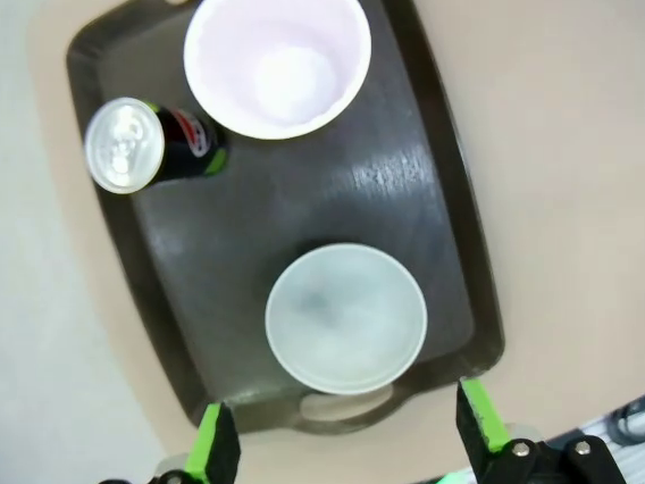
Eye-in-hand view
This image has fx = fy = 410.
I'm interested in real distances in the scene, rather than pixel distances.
Between the spot at <152, 36> and the spot at <311, 473>, the distance is 44.5 centimeters.
The distance from the camera to the spot at <315, 136> is 31.7 centimeters.
The camera sees the spot at <164, 208> at a depth of 32.6 centimeters.
Comparing how far the spot at <152, 36> and the spot at <311, 473> are from the camera, the farther is the spot at <311, 473>.
The spot at <469, 84> lies at roughly 31.0 centimeters from the camera.
